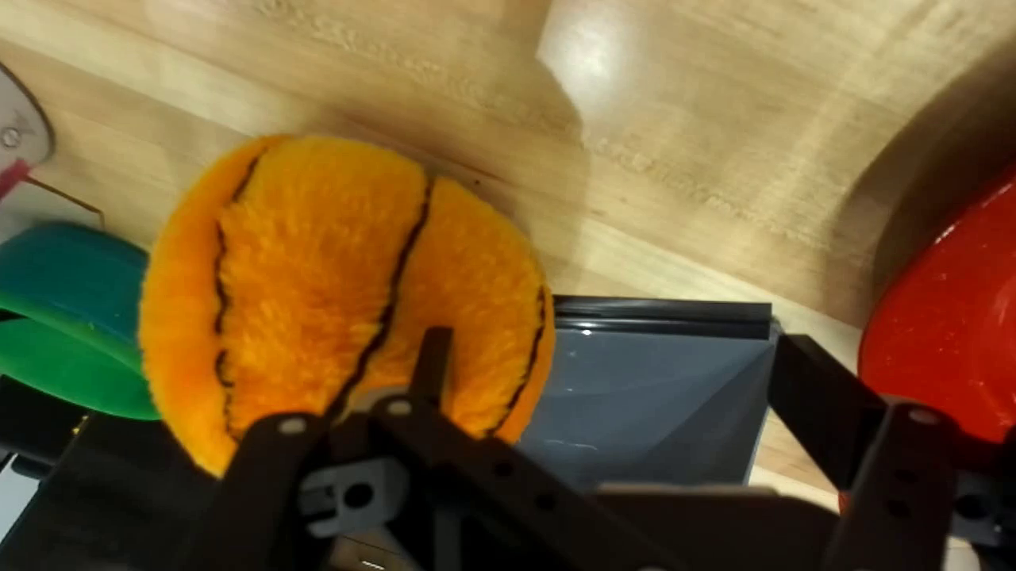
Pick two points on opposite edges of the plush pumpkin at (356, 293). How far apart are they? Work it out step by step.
Real size ≈ 11.8 cm
Edges: (139, 317), (543, 273)
Size in the image = √((543 - 139)² + (317 - 273)²) = 406 px
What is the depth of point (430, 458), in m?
0.094
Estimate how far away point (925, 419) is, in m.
0.113
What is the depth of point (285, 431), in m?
0.102
